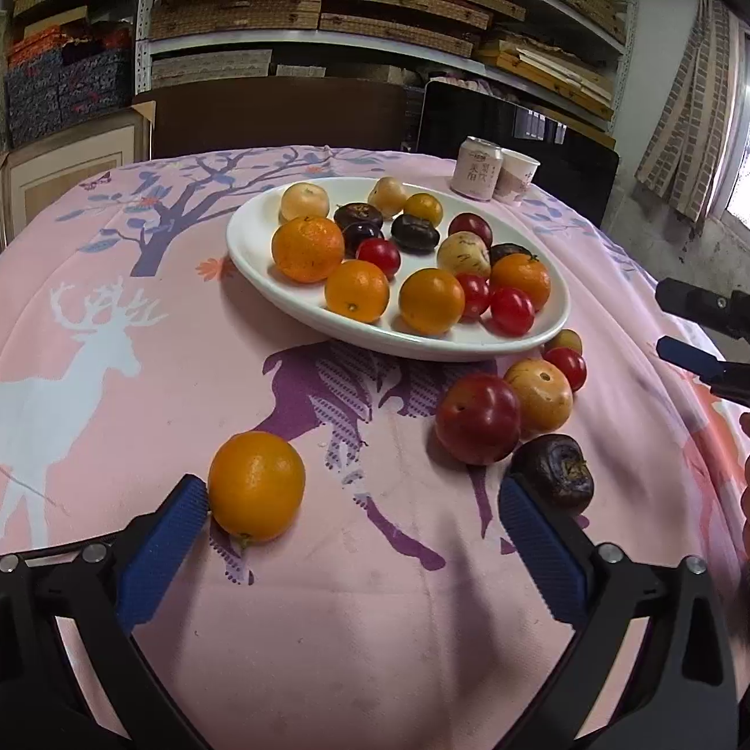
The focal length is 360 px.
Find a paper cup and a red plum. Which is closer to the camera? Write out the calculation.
Paper cup: at (517, 176), depth ≈ 43.2 cm
Red plum: at (479, 417), depth ≈ 14.2 cm
Comparison: 14.2 < 43.2
Answer: red plum
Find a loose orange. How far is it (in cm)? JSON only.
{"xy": [257, 486], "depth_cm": 11.3}
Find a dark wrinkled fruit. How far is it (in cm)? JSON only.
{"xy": [557, 472], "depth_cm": 13.8}
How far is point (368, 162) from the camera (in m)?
0.489
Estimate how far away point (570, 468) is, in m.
0.142
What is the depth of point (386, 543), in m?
0.132
